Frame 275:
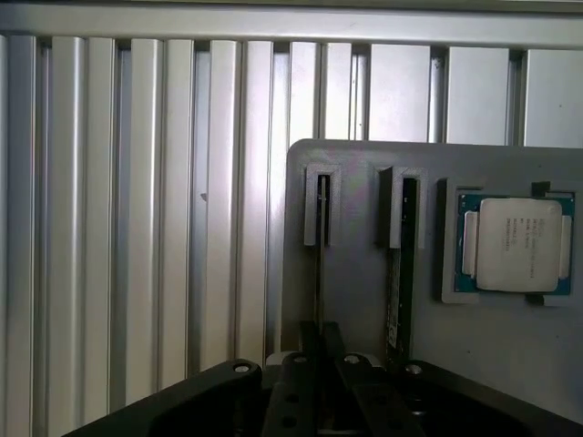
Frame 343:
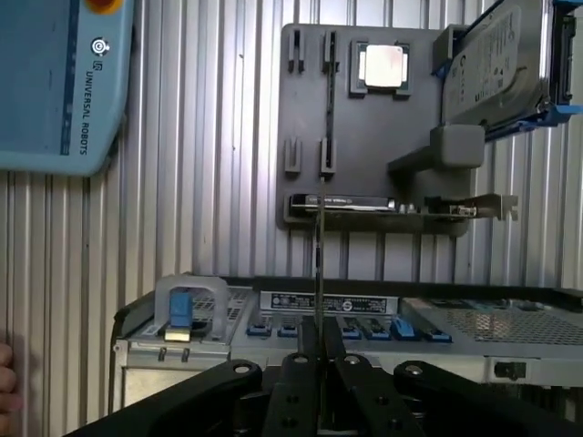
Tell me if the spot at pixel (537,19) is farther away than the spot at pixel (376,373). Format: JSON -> {"estimate": true}
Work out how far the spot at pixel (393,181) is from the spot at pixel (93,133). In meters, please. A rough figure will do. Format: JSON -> {"estimate_m": 0.30}
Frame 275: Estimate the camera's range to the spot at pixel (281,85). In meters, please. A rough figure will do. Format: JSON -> {"estimate_m": 0.18}
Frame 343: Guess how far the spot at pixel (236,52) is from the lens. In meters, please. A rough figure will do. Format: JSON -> {"estimate_m": 0.38}
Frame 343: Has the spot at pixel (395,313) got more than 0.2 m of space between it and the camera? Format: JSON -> {"estimate": true}
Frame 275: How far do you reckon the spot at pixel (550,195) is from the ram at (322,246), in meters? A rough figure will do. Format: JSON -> {"estimate_m": 0.11}
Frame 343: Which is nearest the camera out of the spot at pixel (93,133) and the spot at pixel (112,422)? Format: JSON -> {"estimate": "spot at pixel (112,422)"}
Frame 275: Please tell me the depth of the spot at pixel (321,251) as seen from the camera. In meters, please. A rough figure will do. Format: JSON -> {"estimate_m": 0.16}
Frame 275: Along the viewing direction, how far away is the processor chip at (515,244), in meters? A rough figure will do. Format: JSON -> {"estimate_m": 0.16}
